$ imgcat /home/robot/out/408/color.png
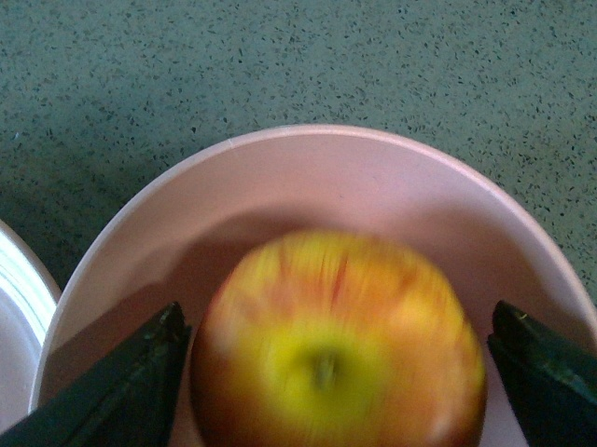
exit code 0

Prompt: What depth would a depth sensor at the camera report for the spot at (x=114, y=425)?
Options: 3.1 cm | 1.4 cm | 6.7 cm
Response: 6.7 cm

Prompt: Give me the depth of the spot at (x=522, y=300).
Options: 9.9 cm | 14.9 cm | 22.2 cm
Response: 9.9 cm

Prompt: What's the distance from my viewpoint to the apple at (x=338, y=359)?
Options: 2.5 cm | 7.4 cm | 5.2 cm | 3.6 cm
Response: 7.4 cm

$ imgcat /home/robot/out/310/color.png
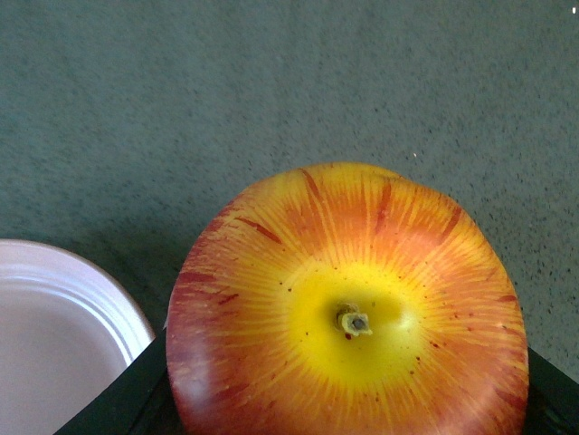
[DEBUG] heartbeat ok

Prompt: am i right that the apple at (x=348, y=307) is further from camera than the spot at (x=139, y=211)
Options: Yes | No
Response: No

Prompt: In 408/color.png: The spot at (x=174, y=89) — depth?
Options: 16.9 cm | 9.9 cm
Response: 16.9 cm

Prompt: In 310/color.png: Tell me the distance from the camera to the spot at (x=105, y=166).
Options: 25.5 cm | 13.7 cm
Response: 25.5 cm

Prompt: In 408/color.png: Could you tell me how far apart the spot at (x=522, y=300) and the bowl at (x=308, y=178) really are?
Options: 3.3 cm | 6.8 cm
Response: 6.8 cm

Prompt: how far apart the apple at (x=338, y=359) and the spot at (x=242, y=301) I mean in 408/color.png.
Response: 2.3 cm.

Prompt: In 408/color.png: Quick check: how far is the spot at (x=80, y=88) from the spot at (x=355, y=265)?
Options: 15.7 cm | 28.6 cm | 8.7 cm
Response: 15.7 cm

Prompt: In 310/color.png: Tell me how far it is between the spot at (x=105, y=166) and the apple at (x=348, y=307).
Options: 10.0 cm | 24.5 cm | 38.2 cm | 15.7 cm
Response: 24.5 cm

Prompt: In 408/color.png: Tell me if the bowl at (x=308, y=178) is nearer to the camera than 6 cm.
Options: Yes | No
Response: No

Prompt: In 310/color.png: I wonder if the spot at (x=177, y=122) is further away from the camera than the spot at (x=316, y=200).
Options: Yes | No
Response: Yes

